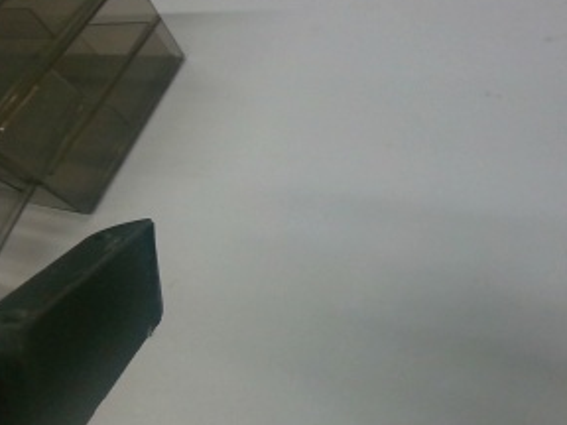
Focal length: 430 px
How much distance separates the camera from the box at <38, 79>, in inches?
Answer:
8.8 inches, roughly.
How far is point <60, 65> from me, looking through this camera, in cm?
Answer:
Estimated at 23.2 centimeters.
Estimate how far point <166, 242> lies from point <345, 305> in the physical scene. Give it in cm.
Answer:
Somewhere around 10.5 centimeters.
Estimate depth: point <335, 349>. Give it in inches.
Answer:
The depth is 7.1 inches.
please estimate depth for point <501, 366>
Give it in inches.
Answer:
I'd estimate 6.1 inches.
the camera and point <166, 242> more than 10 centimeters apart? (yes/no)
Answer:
yes
